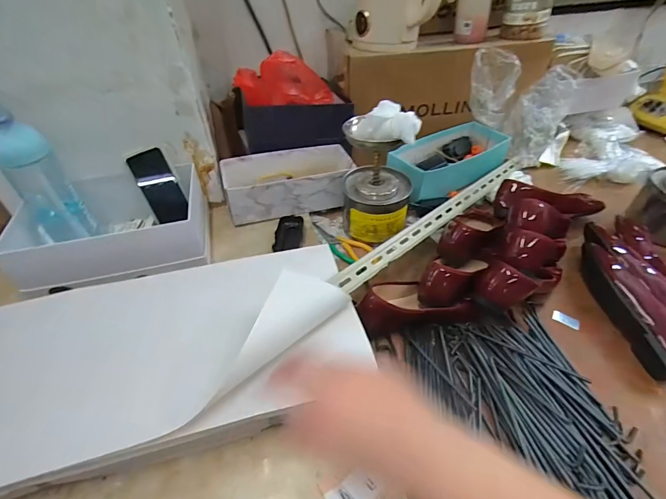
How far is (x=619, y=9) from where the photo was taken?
3.621 feet

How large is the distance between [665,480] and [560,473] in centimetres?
14.9

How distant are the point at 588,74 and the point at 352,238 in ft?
2.373

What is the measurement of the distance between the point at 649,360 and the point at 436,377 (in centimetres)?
32.2

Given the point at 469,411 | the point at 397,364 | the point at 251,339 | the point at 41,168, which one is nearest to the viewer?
the point at 251,339

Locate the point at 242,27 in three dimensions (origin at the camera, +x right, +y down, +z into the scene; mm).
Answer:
(-221, -541, 876)

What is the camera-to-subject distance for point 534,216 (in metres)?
0.599

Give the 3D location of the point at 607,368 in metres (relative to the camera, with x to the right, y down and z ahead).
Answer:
(0.425, 0.185, 0.557)

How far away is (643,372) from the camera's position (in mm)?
550

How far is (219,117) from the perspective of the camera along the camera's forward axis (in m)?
0.878

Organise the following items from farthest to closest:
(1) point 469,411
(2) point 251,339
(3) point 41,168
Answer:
(3) point 41,168 > (1) point 469,411 > (2) point 251,339

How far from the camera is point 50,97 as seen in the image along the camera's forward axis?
0.555 meters

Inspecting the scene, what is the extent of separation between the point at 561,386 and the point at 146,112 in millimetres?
803

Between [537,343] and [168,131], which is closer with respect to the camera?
[537,343]

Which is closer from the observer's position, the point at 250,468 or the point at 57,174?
the point at 250,468

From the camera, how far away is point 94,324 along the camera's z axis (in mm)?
562

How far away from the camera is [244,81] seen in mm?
702

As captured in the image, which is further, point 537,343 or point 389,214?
point 389,214

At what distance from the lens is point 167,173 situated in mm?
722

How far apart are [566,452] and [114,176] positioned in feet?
2.733

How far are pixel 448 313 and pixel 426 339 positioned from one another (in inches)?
2.16

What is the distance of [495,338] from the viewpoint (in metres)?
0.572

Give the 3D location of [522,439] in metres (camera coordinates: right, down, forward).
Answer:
(0.238, 0.239, 0.452)
